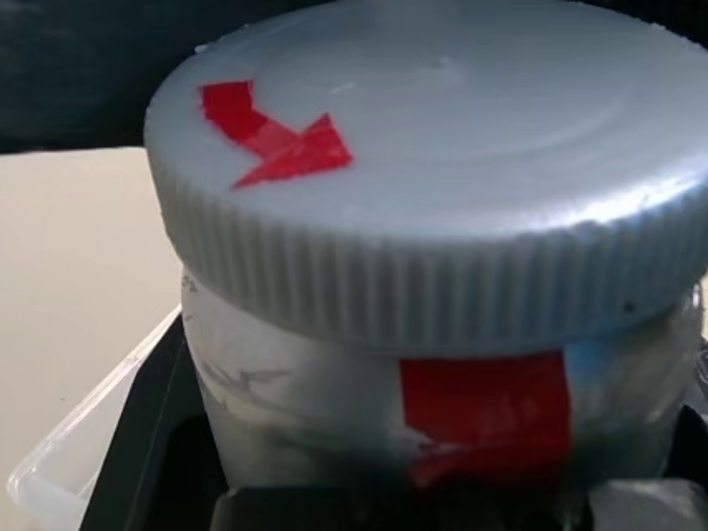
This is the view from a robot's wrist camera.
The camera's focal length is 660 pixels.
Straight-line distance, point (261, 452) to the silvery-white bottle located at (471, 410)?
[1] 46 millimetres [2] 13 millimetres [3] 7 millimetres [4] 24 millimetres
Answer: 4
How far is point (451, 153) away from point (230, 510)?
[1] 15 millimetres [2] 9 millimetres [3] 39 millimetres [4] 24 millimetres
Answer: 3
Depth to the silvery-white bottle located at (471, 410), please.
[1] 40 millimetres [2] 60 millimetres
Answer: 2
